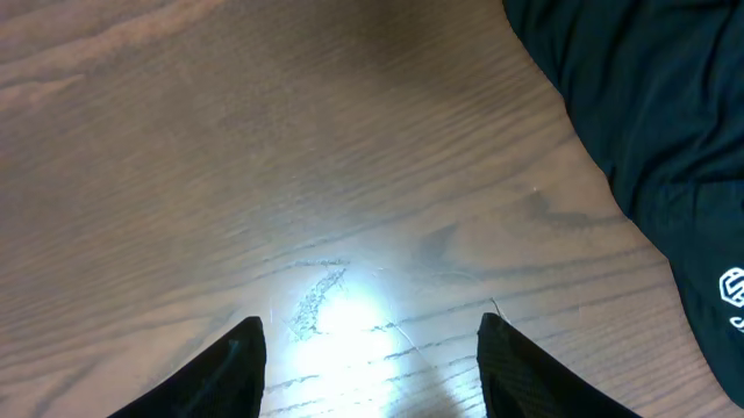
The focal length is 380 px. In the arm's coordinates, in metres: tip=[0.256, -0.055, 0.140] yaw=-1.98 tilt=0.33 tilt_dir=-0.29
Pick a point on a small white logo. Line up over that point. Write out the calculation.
Small white logo: pixel (732, 279)
Spot straight below the gripper: (379, 238)
Offset right in the image ≈ 0.214 m
Offset up in the image ≈ -0.021 m
Image right, in the arm's axes = (cos(yaw), sin(yaw)) = (cos(-1.98), sin(-1.98)) = (-0.398, -0.917)
Image up, in the arm's axes = (-sin(yaw), cos(yaw)) = (0.917, -0.398)
Move = offset right × image right + offset up × image up = 0.214 × (-0.398, -0.917) + (-0.021) × (0.917, -0.398) = (-0.104, -0.188) m
New position = tip + move = (0.256, -0.055) + (-0.104, -0.188) = (0.152, -0.243) m
Length of the move = √((-0.104)² + (-0.188)²) = 0.215 m
Lined up before moving (within 0.02 m)? 0.215 ≥ 0.02, so no
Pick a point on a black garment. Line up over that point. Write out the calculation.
Black garment: pixel (639, 58)
Spot straight below the gripper: (379, 238)
Offset right in the image ≈ 0.152 m
Offset up in the image ≈ 0.110 m
Image right, in the arm's axes = (cos(yaw), sin(yaw)) = (cos(-1.98), sin(-1.98)) = (-0.398, -0.917)
Image up, in the arm's axes = (-sin(yaw), cos(yaw)) = (0.917, -0.398)
Move = offset right × image right + offset up × image up = 0.152 × (-0.398, -0.917) + 0.110 × (0.917, -0.398) = (0.040, -0.183) m
New position = tip + move = (0.256, -0.055) + (0.040, -0.183) = (0.296, -0.238) m
Length of the move = √(0.040² + (-0.183)²) = 0.187 m
Lined up before moving (within 0.02 m)? 0.187 ≥ 0.02, so no
